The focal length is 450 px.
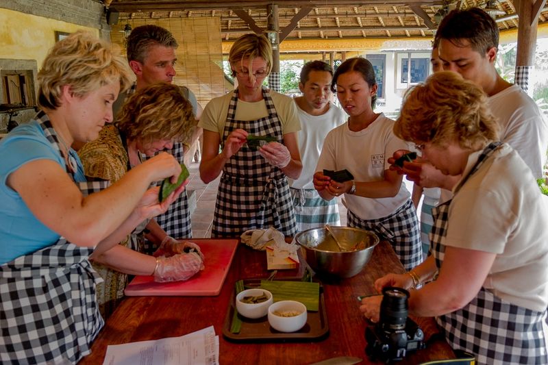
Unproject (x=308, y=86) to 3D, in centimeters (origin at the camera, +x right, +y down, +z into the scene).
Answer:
(26, -72, 335)

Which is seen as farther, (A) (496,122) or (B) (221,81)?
(B) (221,81)

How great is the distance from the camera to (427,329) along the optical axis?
135cm

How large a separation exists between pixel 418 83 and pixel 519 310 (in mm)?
685

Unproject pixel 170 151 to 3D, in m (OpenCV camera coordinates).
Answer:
(-0.55, -0.16, 2.35)

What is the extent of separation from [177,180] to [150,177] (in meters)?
0.22

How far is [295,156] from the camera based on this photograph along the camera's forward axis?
2.50 m

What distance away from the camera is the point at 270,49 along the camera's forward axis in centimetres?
235

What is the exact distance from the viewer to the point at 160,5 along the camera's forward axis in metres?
7.77

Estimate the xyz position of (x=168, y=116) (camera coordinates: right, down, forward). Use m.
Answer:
(-0.39, -0.25, 1.65)

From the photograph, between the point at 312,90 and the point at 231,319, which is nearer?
the point at 231,319

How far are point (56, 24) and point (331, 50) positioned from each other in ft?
21.4

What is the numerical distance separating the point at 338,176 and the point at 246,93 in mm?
715

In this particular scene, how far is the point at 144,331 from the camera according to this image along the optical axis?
1.36m

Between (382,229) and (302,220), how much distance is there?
1198 mm

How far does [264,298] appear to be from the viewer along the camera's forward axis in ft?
4.80

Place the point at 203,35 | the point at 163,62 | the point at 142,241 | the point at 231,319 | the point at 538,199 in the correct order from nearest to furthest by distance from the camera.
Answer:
1. the point at 538,199
2. the point at 231,319
3. the point at 142,241
4. the point at 163,62
5. the point at 203,35

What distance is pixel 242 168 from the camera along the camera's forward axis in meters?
2.47

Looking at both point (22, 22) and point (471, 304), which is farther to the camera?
point (22, 22)

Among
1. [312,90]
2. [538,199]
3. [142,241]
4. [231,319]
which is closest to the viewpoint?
[538,199]

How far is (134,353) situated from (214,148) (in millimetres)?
1391

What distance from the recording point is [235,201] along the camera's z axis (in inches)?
96.0

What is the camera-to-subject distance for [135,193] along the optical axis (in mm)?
1173
